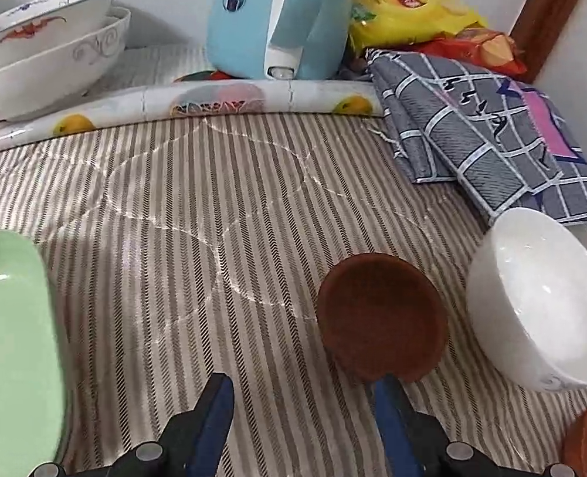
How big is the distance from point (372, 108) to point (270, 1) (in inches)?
5.47

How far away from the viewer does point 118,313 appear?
0.591ft

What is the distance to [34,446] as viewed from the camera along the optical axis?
116 millimetres

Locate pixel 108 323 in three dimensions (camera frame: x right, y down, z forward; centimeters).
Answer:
(-10.2, 4.3, 17.5)

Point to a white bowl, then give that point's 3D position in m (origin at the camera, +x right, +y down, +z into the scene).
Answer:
[545, 300], at (0.181, 0.038, 0.210)

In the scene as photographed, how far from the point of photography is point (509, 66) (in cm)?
31.9

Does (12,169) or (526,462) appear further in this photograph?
(12,169)

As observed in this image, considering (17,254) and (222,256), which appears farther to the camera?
(222,256)

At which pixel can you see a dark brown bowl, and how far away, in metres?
(380, 318), 0.186 metres

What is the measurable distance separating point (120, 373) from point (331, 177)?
0.20 m

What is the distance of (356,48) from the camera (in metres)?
0.36

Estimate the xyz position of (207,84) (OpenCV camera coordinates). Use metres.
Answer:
(-0.073, -0.134, 0.284)

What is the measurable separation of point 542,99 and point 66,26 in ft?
1.67

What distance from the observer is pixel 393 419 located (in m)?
0.09

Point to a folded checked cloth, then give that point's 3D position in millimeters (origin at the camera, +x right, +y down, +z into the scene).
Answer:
[480, 142], at (140, -78, 242)

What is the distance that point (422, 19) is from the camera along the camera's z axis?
0.35 metres

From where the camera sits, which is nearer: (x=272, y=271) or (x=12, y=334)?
(x=12, y=334)

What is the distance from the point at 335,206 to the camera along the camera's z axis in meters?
0.26

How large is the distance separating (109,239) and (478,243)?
10.57 inches

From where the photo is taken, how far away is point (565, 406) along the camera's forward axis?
18.4 centimetres
